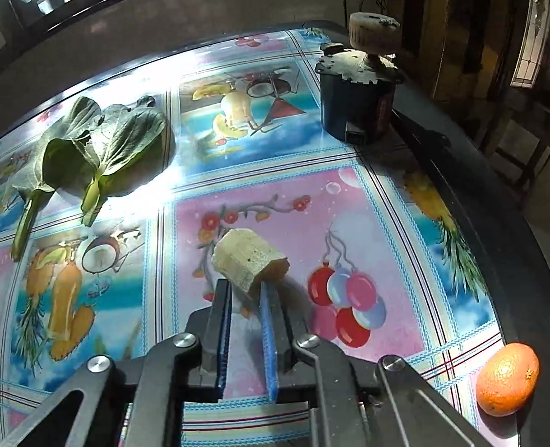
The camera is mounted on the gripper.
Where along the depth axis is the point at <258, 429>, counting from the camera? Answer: The point at <258, 429> sits 10.4 centimeters from the camera.
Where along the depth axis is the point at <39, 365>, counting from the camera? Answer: The point at <39, 365> sits 11.6 centimeters from the camera.
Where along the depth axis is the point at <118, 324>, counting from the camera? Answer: The point at <118, 324> sits 13.5 centimeters from the camera.
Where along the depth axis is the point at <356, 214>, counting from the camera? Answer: The point at <356, 214> sits 16.5 centimeters from the camera.
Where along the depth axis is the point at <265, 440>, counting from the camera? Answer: The point at <265, 440> sits 10.0 centimeters from the camera.
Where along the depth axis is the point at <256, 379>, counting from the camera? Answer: The point at <256, 379> sits 11.8 centimeters from the camera.
